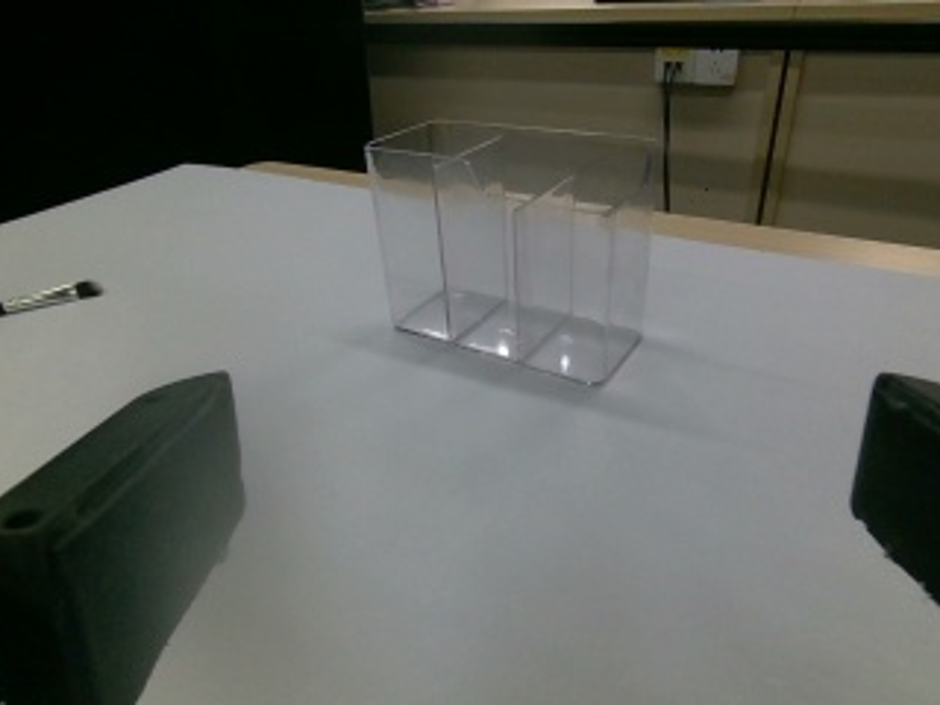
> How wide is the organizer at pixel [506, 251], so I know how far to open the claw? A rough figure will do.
~13 cm
